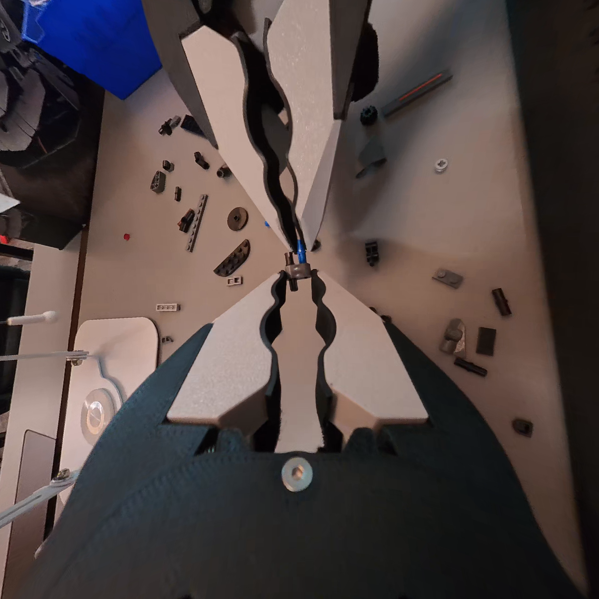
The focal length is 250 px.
From where the camera sits, does point (x=587, y=540) lie nearer than point (x=362, y=408)? True or false? -> false
please estimate depth for point (x=218, y=253)
I need it in mm. Just the number. -> 255
I want to know how far point (x=252, y=411) is from point (x=587, y=540). I need it in mm. Just the number. -> 181
What's the depth to point (x=134, y=152) in mm? Just the number. -> 345
Is it point (x=424, y=415) or point (x=42, y=532) that's farther from the camera? -> point (x=42, y=532)
Please tell me the depth of point (x=252, y=411) as seen from the camera. I need it in mm. Just the number. -> 68
How far is point (x=424, y=415) to point (x=218, y=253) in mm? Just the number. -> 236
